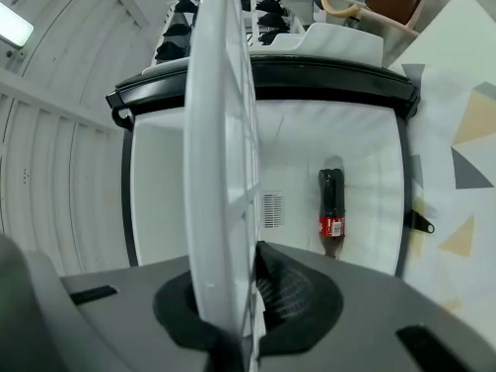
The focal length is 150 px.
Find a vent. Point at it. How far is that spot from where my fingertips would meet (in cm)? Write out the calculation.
Where the fingertips would meet: at (239, 241), depth ≈ 10.7 cm
Vent: at (273, 201), depth ≈ 37.0 cm
Forward = object depth - fingertip depth = 37.0 - 10.7 = 26.3 cm
Right of the fingertips ≈ 6.9 cm
Down from the fingertips ≈ 2.4 cm
Straight-line distance = sqrt(forward^2 + right^2 + down^2) = sqrt(26.3^2 + 6.9^2 + 2.4^2) = 27.3 cm
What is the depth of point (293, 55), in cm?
14.4
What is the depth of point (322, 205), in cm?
33.2
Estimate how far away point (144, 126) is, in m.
0.200
